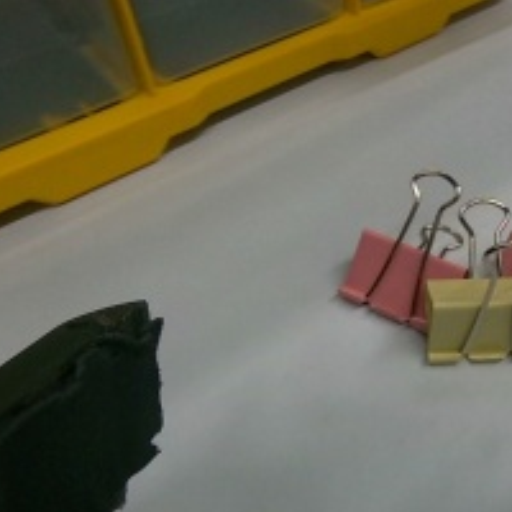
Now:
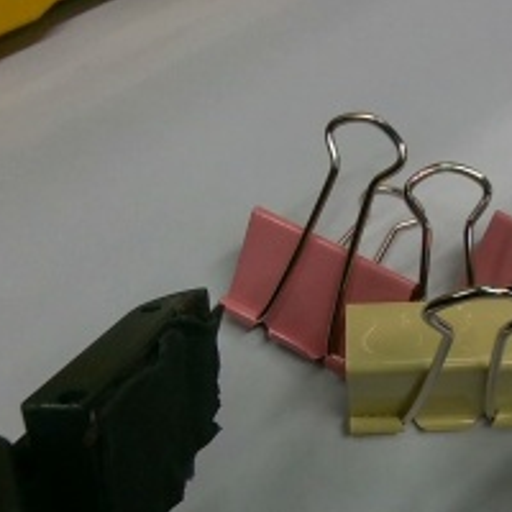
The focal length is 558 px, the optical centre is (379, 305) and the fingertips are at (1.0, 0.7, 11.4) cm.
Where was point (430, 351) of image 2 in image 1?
[481, 294]
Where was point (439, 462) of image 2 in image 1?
[484, 382]
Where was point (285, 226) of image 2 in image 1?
[384, 239]
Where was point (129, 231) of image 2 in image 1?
[272, 251]
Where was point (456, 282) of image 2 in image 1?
[491, 269]
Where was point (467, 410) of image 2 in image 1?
[500, 350]
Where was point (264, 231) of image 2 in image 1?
[370, 243]
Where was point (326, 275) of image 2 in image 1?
[410, 267]
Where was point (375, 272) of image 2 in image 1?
[441, 263]
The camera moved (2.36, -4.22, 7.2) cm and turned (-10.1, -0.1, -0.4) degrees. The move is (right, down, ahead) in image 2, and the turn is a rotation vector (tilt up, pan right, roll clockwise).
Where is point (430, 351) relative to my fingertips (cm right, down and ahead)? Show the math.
In image 1: (481, 294)
Lens distortion: small
Corrected for the turn = (481, 294) rotated by (10.1, 0.1, 0.4) degrees = (484, 195)
Disparity in y = 195 - 351 = -156 px
Pixels from centre = 195 - 305 = -110 px
Depth = (focal length * move down - pixels from centre * move ahead) / disparity = (558 * (-4.22) - (-110) * 7.2) / (-156) = (-2354.76 - (-792)) / (-156) = -1562.76 / (-156) = 10.0 cm
Right of the camera = (x - centre x) * depth / focal length = (430 - 379) * 10.0 / 558 = 0.9 cm
Down from the camera = (y - centre y) * depth / focal length = (351 - 305) * 10.0 / 558 = 0.8 cm
From the fingertips = (right, down, depth) - fingertips = (0.9, 0.8, 10.0) - (1.0, 0.7, 11.4) = (-0.1, 0.1, -1.4) cm
Would the fingertips close on that exact spot? yes
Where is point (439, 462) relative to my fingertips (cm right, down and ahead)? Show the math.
In image 1: (484, 382)
Lens distortion: small
Corrected for the turn = (484, 382) rotated by (10.1, 0.1, 0.4) degrees = (484, 284)
Disparity in y = 284 - 462 = -178 px
Pixels from centre = 284 - 305 = -21 px
Depth = (focal length * move down - pixels from centre * move ahead) / disparity = (558 * (-4.22) - (-21) * 7.2) / (-178) = (-2354.76 - (-151.2)) / (-178) = -2203.56 / (-178) = 12.4 cm
Right of the camera = (x - centre x) * depth / focal length = (439 - 379) * 12.4 / 558 = 1.3 cm
Down from the camera = (y - centre y) * depth / focal length = (462 - 305) * 12.4 / 558 = 3.5 cm
From the fingertips = (right, down, depth) - fingertips = (1.3, 3.5, 12.4) - (1.0, 0.7, 11.4) = (0.3, 2.8, 1.0) cm
Would the fingertips close on that exact spot? no
